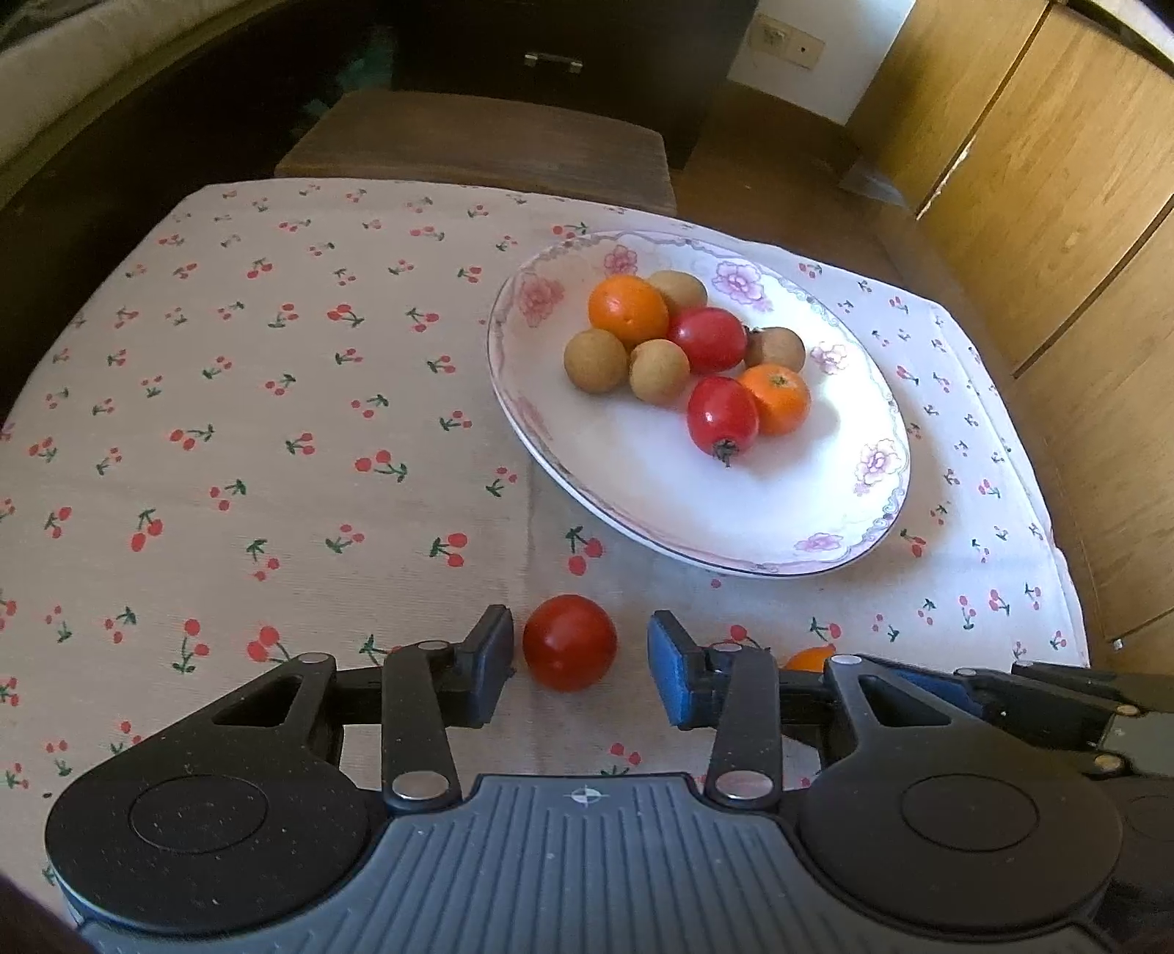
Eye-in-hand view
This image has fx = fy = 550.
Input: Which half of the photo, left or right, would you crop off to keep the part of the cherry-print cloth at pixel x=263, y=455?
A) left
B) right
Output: B
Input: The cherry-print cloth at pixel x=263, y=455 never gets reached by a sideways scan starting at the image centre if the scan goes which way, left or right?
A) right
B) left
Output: A
